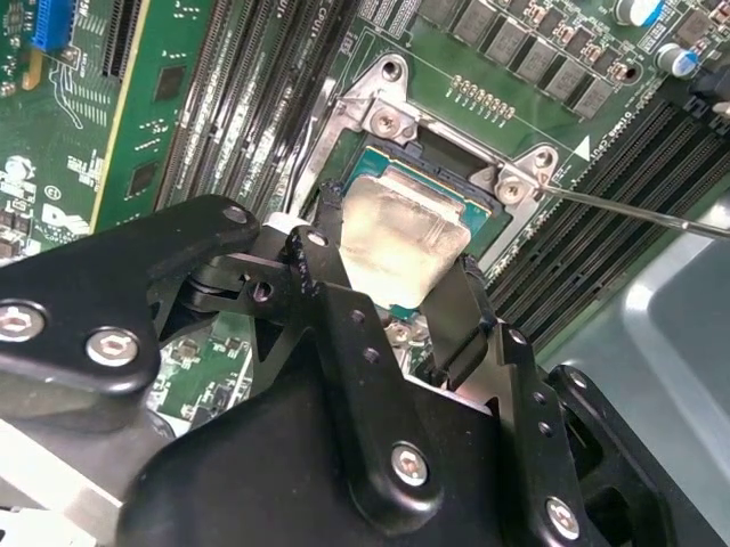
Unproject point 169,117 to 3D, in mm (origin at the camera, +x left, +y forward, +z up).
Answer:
(54, 126, 43)

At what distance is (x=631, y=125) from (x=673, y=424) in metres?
0.093

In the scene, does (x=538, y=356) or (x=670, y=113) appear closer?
(x=670, y=113)

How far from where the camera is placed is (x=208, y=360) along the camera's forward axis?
199 mm

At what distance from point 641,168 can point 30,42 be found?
0.180 metres

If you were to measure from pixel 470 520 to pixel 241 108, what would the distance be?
120 mm

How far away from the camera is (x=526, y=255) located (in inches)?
6.42

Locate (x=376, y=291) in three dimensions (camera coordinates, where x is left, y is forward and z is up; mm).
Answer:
(-5, 157, -7)

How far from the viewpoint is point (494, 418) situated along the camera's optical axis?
9.2cm

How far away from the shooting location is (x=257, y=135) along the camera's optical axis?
13.9cm

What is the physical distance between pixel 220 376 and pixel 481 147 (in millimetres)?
148

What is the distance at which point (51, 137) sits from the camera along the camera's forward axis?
0.141 metres

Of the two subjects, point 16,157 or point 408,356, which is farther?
point 408,356

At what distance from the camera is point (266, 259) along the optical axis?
10.8 cm

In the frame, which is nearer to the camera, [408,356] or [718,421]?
[718,421]

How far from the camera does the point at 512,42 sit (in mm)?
122

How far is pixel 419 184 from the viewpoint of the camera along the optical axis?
0.456 feet

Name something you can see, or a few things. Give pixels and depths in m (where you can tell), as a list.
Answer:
- cpu (400, 245): 0.147 m
- thin locking lever (639, 213)
